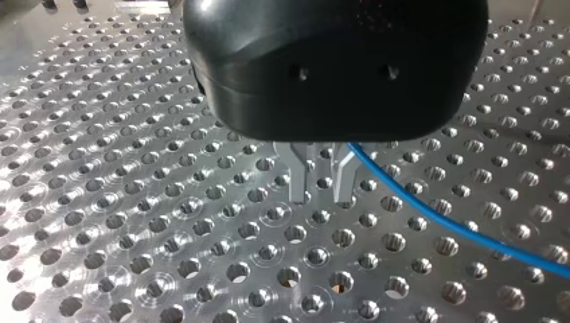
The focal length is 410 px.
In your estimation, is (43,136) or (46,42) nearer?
(43,136)

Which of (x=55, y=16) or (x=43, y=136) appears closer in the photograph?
(x=43, y=136)

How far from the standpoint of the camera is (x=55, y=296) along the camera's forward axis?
0.160 m

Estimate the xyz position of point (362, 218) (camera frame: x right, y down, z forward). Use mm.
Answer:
(32, 19, 178)

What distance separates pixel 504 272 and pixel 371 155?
0.255 feet

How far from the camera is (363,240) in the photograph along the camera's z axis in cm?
16.9

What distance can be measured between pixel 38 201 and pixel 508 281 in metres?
0.207

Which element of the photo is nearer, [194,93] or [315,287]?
[315,287]

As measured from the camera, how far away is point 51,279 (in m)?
0.165

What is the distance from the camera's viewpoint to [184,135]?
0.725 ft

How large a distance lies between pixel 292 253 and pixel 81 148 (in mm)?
133

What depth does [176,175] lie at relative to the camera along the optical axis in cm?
20.1

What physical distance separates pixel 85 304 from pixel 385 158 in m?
0.144

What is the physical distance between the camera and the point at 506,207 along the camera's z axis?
175 mm

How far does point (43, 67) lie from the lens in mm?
278

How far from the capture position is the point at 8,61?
28.8 centimetres

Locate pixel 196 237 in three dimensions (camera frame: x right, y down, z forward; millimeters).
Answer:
(-40, 27, 175)
